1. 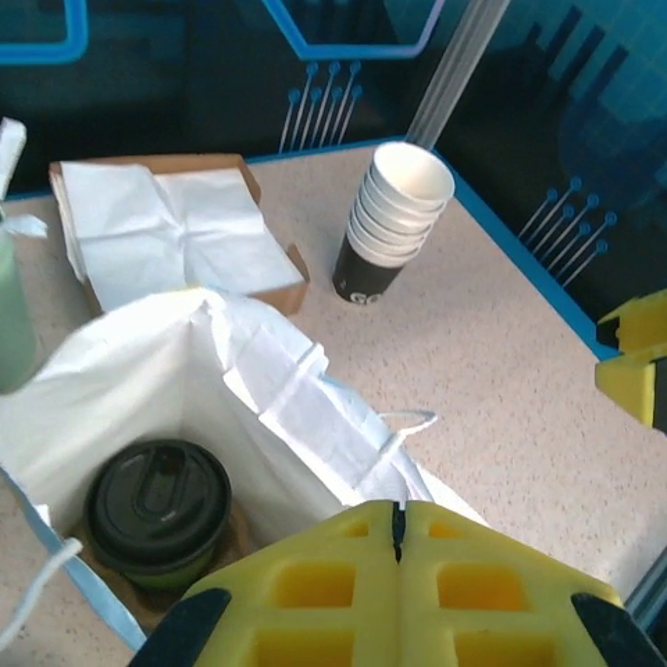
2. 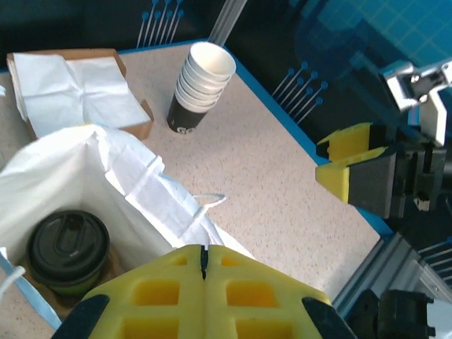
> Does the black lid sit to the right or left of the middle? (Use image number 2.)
left
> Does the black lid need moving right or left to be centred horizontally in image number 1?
right
